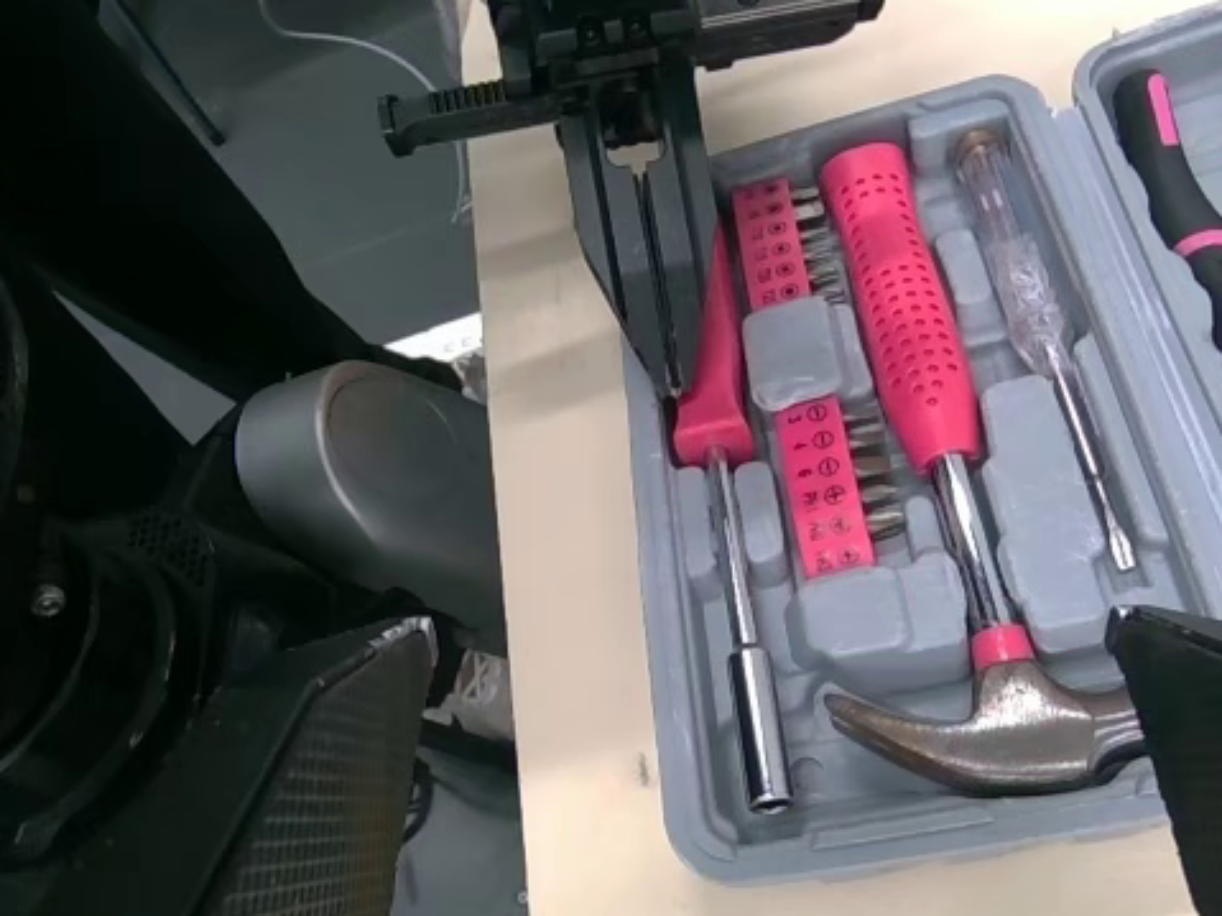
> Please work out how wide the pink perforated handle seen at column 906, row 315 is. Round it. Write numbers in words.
two centimetres
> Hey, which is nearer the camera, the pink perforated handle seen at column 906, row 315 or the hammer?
the hammer
